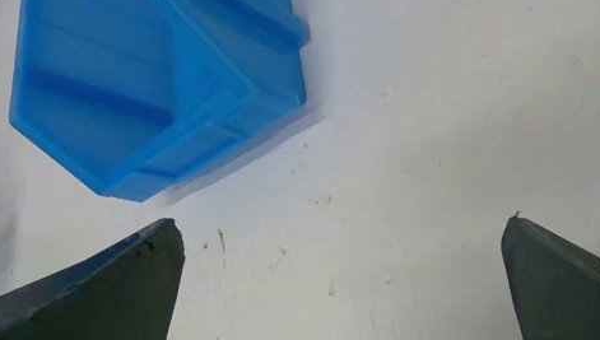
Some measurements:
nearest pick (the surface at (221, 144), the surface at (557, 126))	The surface at (557, 126)
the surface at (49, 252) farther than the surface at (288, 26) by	7.9 inches
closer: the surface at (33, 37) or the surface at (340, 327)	The surface at (340, 327)
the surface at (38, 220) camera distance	21.9 inches
